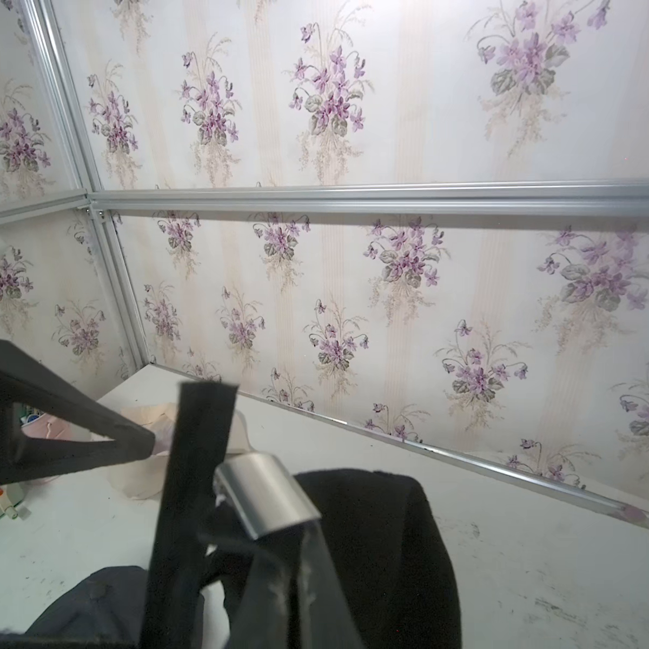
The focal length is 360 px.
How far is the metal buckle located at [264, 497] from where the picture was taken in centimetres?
The camera is 8.5 centimetres from the metal buckle located at [264, 497].
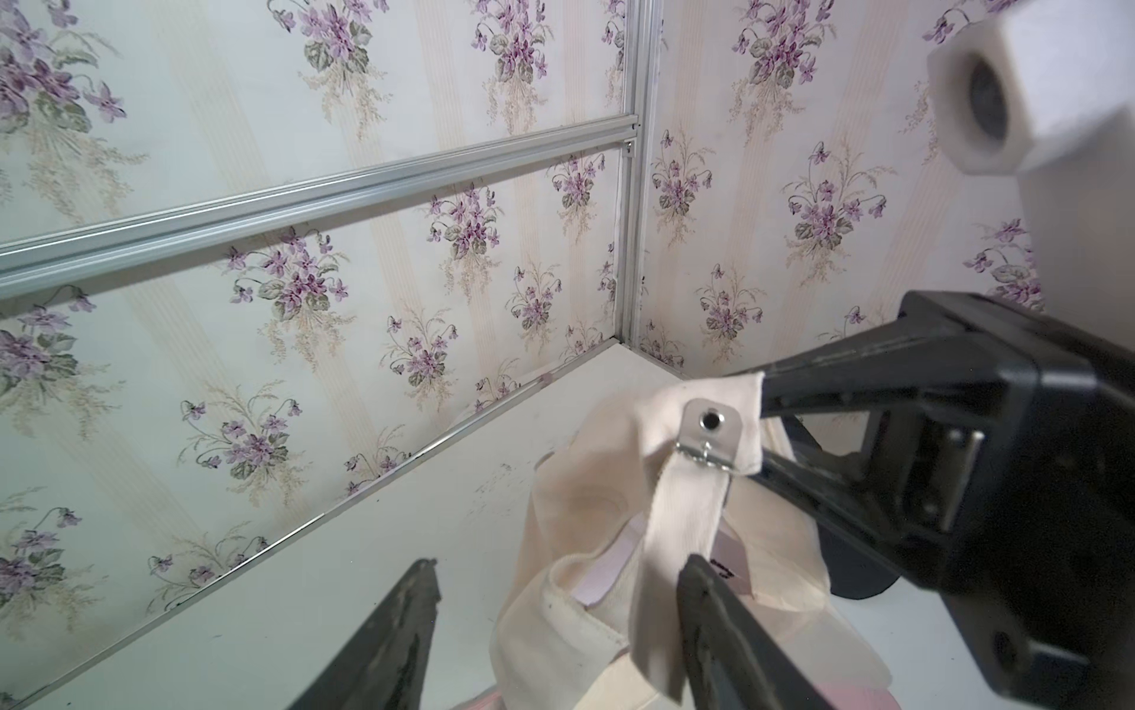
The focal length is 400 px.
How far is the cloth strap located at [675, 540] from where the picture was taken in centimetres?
The camera is 10.7 centimetres from the cloth strap located at [675, 540].
